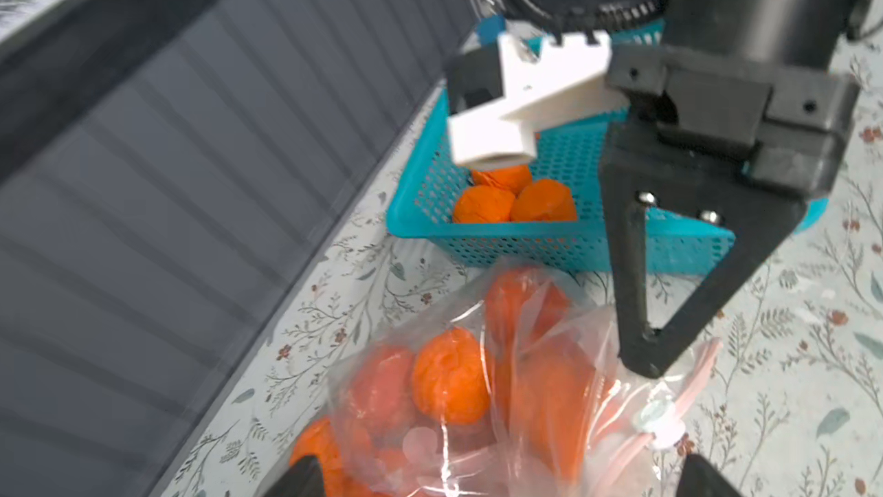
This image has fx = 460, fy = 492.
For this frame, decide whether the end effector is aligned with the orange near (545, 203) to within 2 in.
no
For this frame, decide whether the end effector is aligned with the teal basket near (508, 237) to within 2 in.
no
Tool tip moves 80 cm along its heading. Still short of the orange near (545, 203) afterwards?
no
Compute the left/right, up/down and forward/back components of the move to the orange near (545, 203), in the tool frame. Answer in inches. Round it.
Move 2 in right, 4 in down and 13 in forward.
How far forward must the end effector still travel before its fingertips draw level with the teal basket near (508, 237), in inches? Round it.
Still 10 in.
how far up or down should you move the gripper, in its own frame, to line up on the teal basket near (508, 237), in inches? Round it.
It's 4 in down in the gripper's frame.
